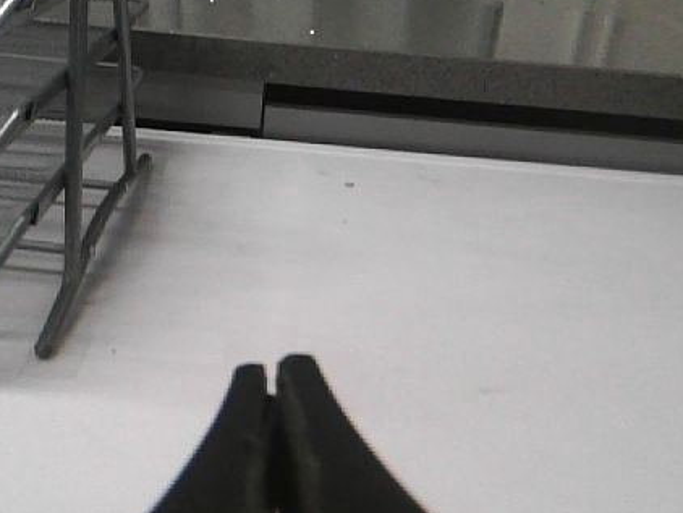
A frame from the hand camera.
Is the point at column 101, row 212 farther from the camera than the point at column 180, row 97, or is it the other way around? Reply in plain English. In terms of distance to the camera, between the point at column 101, row 212 and the point at column 180, row 97 the larger belongs to the point at column 180, row 97.
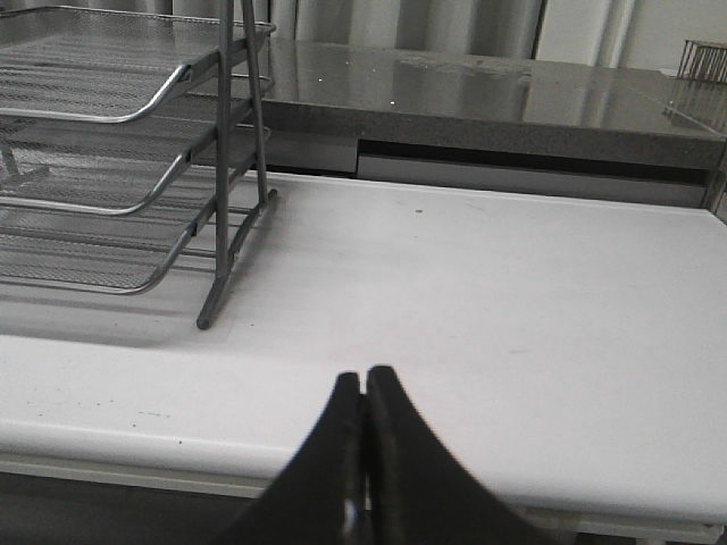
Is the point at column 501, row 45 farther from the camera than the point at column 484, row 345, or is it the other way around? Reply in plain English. In terms of distance to the camera, between the point at column 501, row 45 and the point at column 484, row 345 the larger belongs to the point at column 501, row 45.
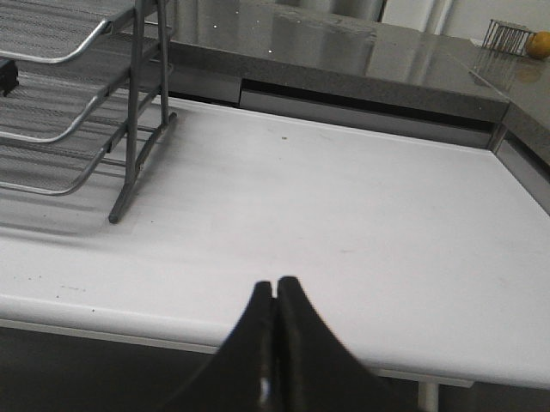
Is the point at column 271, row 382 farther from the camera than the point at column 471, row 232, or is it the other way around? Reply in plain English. In terms of distance to the camera, between the point at column 271, row 382 and the point at column 471, row 232 the larger belongs to the point at column 471, row 232.
